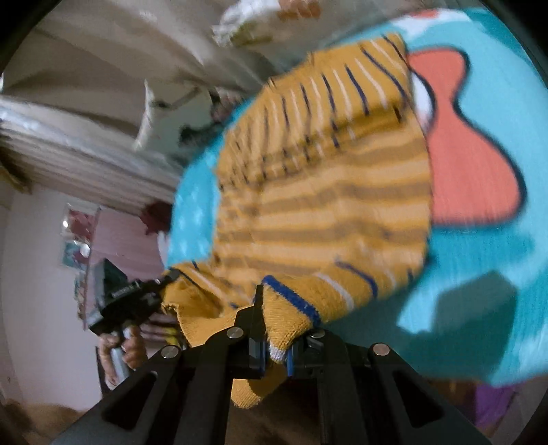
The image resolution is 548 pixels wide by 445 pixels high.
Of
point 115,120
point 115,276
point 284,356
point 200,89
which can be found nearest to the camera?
point 284,356

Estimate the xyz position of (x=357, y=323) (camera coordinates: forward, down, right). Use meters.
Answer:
(0.160, 0.077, 0.074)

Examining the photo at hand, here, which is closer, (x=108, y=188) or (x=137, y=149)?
(x=137, y=149)

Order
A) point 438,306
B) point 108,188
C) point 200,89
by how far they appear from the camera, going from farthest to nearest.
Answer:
point 108,188
point 200,89
point 438,306

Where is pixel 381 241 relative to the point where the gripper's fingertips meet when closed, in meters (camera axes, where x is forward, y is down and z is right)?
(0.028, -0.031, 0.090)

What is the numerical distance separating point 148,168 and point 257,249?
0.74 m

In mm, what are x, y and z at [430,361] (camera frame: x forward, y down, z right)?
(101, 93, 118)

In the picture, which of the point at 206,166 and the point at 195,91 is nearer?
the point at 195,91

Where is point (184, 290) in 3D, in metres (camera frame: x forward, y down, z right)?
(0.275, 0.079, -0.124)

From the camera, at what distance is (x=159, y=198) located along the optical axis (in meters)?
1.27

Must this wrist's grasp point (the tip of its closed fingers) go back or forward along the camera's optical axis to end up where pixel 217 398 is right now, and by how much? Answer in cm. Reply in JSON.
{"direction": "back", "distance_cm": 8.1}

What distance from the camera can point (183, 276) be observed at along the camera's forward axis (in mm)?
300

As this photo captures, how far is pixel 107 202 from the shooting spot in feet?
4.30

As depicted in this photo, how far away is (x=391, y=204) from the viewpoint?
158mm

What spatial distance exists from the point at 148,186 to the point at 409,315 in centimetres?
134.3

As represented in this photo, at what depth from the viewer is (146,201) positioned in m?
1.30

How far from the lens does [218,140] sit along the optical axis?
560 mm

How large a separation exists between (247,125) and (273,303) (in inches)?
14.28

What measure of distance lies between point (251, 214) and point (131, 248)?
1.63 meters

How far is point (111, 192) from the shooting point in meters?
1.16

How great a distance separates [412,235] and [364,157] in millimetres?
94

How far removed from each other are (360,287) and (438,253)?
0.245ft

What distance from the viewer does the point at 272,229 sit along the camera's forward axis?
0.27m

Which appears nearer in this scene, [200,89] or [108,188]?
[200,89]

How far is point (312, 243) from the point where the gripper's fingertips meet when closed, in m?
0.10

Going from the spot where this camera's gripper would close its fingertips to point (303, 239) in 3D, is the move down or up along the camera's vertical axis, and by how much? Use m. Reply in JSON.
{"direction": "up", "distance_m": 0.032}

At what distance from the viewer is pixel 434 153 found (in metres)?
0.13
